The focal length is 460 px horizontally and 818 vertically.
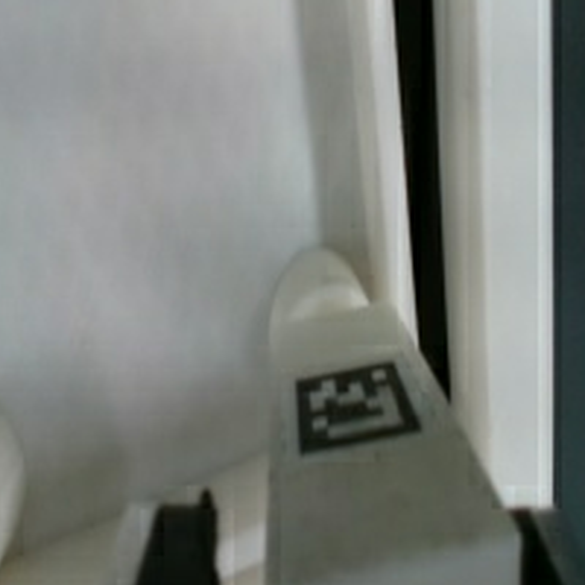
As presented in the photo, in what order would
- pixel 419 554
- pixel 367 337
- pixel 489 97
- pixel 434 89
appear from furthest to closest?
pixel 434 89, pixel 489 97, pixel 367 337, pixel 419 554

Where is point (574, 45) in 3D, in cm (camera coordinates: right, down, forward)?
(9.5, -4.7, 15.2)

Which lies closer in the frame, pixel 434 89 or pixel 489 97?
pixel 489 97

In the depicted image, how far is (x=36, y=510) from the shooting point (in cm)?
15.6

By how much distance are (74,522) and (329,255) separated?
9.9cm

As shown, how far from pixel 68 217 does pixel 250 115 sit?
0.191 feet

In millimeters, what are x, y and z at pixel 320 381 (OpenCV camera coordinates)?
(6, 10, 92)

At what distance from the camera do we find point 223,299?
0.15m

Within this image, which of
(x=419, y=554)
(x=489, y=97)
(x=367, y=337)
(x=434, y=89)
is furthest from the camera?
(x=434, y=89)

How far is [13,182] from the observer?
5.59 inches

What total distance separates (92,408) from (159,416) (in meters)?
0.02

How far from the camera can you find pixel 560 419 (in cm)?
17.3

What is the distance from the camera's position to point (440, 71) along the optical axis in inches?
5.43

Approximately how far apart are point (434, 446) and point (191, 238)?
9.8 centimetres

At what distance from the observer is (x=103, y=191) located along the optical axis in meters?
0.14

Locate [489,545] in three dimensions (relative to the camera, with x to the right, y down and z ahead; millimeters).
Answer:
(26, 19, 59)

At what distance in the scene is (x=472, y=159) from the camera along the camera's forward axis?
126mm

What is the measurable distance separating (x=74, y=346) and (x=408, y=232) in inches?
4.28

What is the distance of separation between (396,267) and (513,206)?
0.113 ft

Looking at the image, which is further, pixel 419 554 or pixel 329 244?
pixel 329 244

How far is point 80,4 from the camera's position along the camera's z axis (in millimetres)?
137

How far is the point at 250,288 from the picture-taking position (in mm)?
153

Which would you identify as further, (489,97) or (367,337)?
(489,97)
